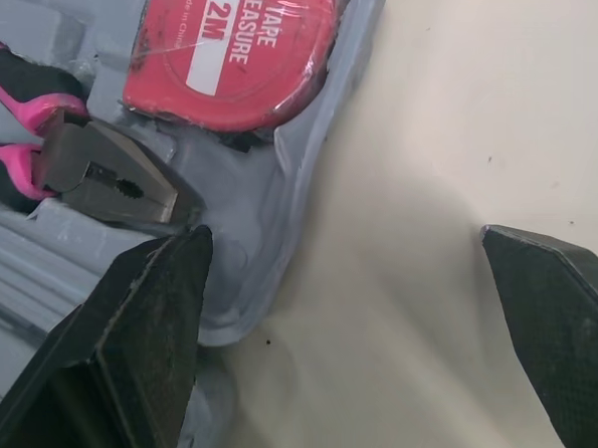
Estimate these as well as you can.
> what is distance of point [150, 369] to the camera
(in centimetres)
6.2 centimetres
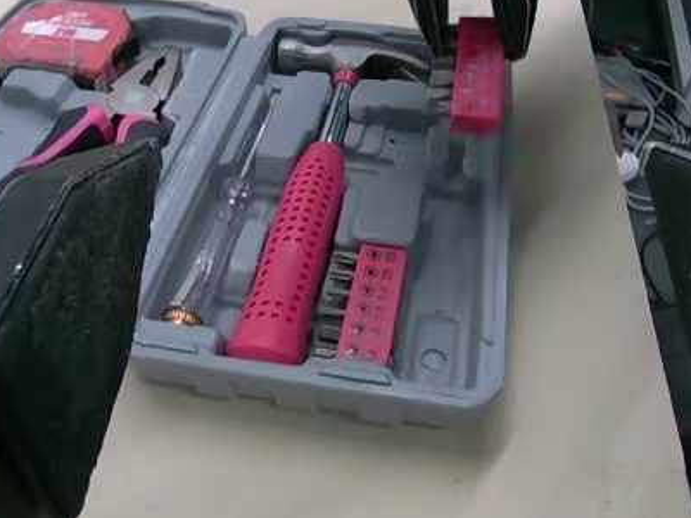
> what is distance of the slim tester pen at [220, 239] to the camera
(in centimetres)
24.7 centimetres
